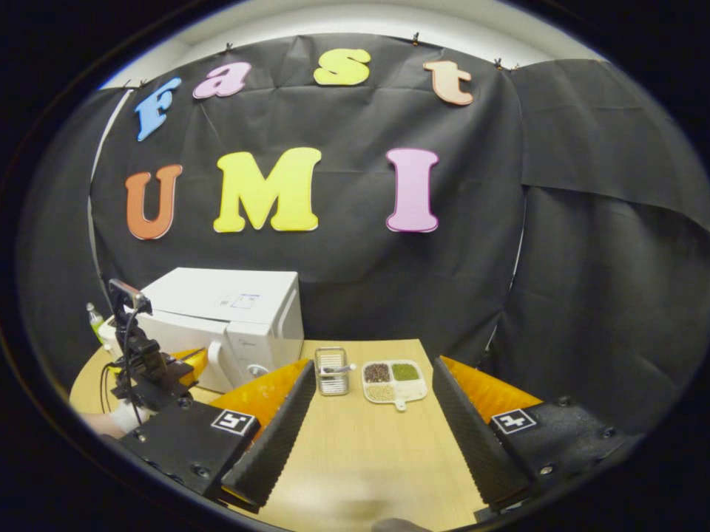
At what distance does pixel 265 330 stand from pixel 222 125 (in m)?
0.750

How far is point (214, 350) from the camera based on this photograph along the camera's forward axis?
34.0cm

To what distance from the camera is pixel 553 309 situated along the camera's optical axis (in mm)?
582

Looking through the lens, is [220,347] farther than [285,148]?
No

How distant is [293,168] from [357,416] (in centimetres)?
77.4

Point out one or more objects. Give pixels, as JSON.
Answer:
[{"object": "worktop", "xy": [370, 451]}]

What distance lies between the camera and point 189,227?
623 millimetres

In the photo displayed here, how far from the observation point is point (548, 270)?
0.615 m

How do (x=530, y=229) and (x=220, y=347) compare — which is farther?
(x=530, y=229)

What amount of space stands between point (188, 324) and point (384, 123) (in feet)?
2.608

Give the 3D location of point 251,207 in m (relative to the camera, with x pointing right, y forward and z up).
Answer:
(-0.328, 0.673, 0.211)

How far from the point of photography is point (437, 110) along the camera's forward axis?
0.594 metres

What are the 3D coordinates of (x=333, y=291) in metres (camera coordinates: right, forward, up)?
(-0.072, 0.767, -0.095)

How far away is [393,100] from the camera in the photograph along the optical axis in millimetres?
584

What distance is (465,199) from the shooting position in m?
0.701

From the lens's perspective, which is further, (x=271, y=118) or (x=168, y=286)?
(x=271, y=118)

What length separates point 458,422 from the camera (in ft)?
0.240

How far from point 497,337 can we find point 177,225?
1.349 m
